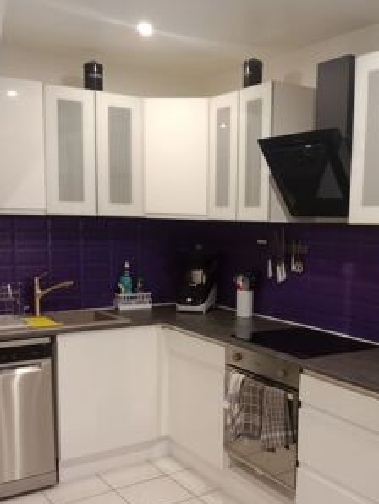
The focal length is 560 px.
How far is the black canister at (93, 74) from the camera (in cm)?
339.4
